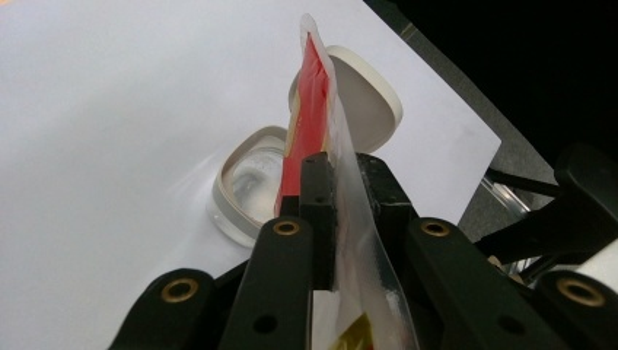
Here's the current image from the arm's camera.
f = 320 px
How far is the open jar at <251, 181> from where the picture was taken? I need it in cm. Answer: 32.3
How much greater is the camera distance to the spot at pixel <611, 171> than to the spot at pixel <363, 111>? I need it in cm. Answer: 18.3
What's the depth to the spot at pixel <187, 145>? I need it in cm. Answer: 31.2
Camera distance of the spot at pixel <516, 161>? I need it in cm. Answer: 129.6
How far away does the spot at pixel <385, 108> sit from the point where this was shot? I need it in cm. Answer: 18.8
